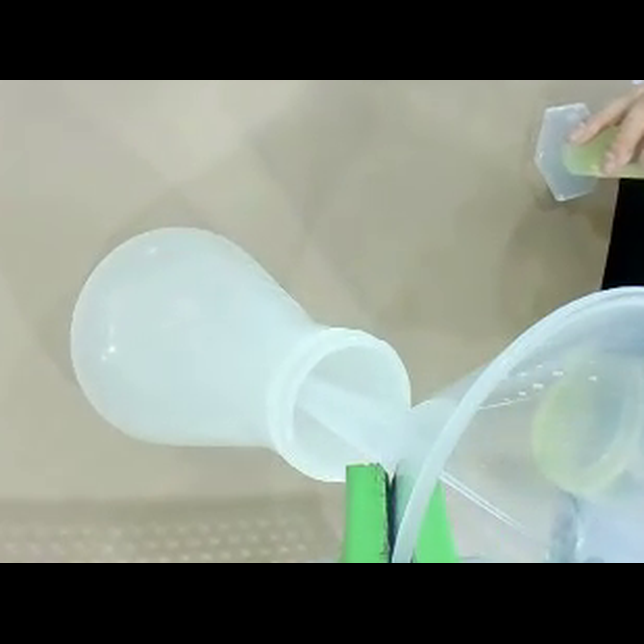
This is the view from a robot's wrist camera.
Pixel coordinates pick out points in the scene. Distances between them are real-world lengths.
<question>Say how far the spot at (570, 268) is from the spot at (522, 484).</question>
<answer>37.4 cm.</answer>
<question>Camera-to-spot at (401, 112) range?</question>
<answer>42.3 cm.</answer>
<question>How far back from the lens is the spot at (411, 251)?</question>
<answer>43.8 cm.</answer>
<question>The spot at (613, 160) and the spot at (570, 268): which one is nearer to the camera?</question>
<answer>The spot at (613, 160).</answer>
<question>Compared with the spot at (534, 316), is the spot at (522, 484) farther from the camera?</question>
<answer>No.</answer>
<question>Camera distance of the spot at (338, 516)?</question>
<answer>43.3 cm.</answer>
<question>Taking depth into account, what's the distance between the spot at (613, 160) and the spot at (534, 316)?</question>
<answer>14.7 cm.</answer>
